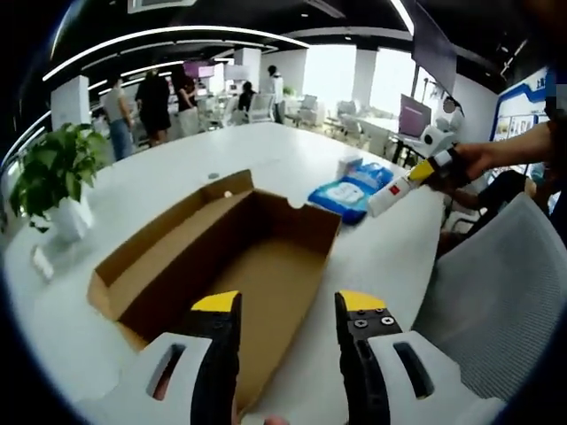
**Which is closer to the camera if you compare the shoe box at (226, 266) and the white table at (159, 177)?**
It looks like the shoe box is nearer.

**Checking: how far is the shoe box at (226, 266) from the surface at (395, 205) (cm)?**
Looks like 45.4 centimeters.

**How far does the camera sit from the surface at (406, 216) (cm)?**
Estimated at 43.5 centimeters.

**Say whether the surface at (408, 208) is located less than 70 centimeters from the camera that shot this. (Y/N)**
Y

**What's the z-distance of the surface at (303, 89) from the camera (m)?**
4.855 meters or so.

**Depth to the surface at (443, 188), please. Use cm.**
Depth: 26.9 centimeters.

